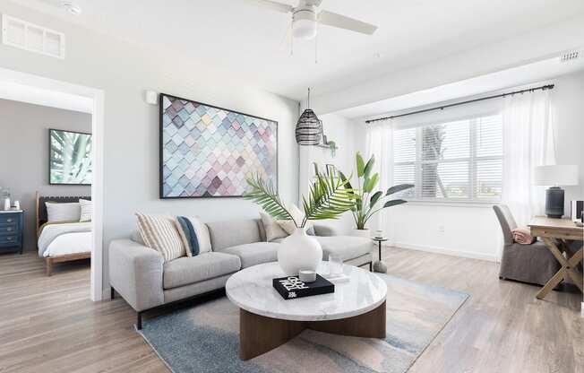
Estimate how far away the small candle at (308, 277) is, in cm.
194.2
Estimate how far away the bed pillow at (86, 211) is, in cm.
464.5
